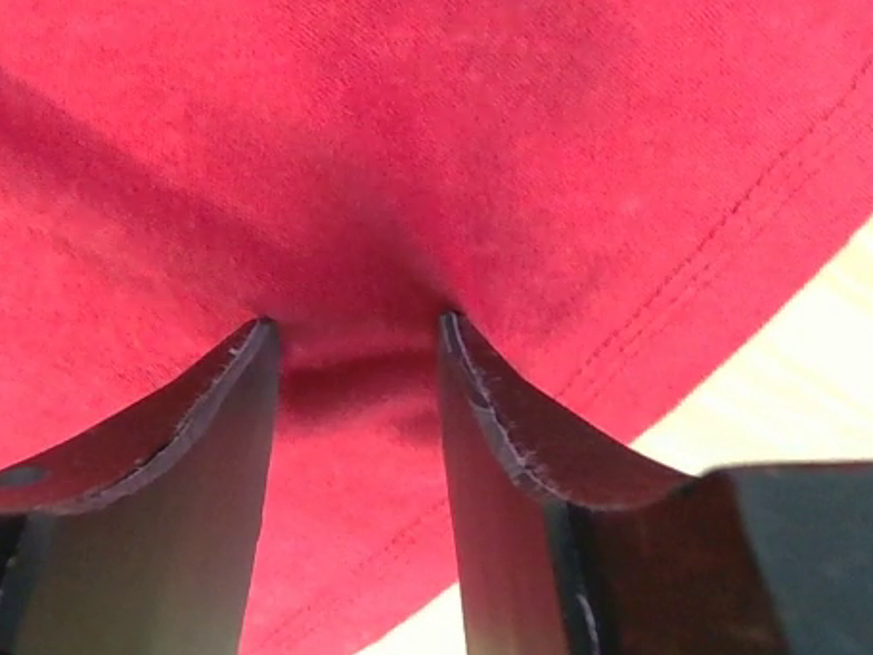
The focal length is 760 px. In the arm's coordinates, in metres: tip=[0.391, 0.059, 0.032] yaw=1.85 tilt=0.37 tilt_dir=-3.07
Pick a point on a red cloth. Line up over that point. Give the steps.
Red cloth: pixel (343, 22)
Spot straight below the gripper: (356, 333)
Error right in the picture ~ 0.000 m
Error up in the picture ~ 0.060 m
Picture right, in the arm's axes = (cos(yaw), sin(yaw)) = (cos(1.85), sin(1.85)) = (-0.276, 0.961)
Picture up, in the arm's axes = (-sin(yaw), cos(yaw)) = (-0.961, -0.276)
Move = error right * picture right + error up * picture up = 0.000 * (-0.276, 0.961) + 0.060 * (-0.961, -0.276) = (-0.058, -0.017) m
New position = tip + move = (0.391, 0.059) + (-0.058, -0.017) = (0.333, 0.042) m
Distance to move = sqrt((-0.058)**2 + (-0.017)**2) = 0.060 m
Lined up already (within 0.02 m)? 0.060 >= 0.02, so no
